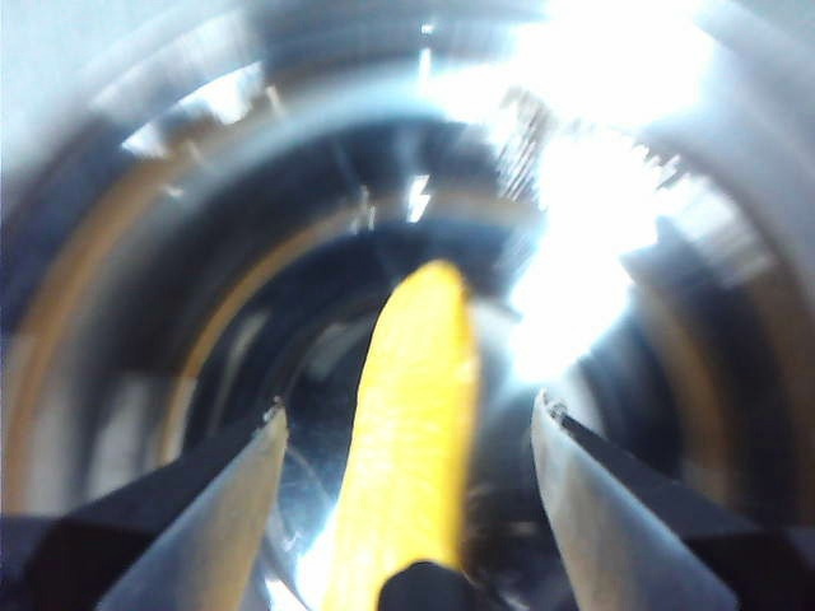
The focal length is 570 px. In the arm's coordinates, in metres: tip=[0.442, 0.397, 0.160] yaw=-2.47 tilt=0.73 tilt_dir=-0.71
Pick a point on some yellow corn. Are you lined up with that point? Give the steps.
Yellow corn: pixel (414, 420)
Where the gripper would land if lowered vertically: (445, 459)
Gap right in the picture ≈ -0.009 m
Gap up in the picture ≈ 0.011 m
Picture right, in the arm's axes = (cos(yaw), sin(yaw)) = (cos(-2.47), sin(-2.47)) = (-0.783, -0.622)
Picture up, in the arm's axes = (-sin(yaw), cos(yaw)) = (0.622, -0.783)
Move = gap right × picture right + gap up × picture up = -0.009 × (-0.783, -0.622) + 0.011 × (0.622, -0.783) = (0.014, -0.003) m
New position = tip + move = (0.442, 0.397) + (0.014, -0.003) = (0.456, 0.394) m
Distance to move = √(0.014² + (-0.003)²) = 0.014 m
Lined up (within 0.02 m)? 0.014 < 0.02, so yes
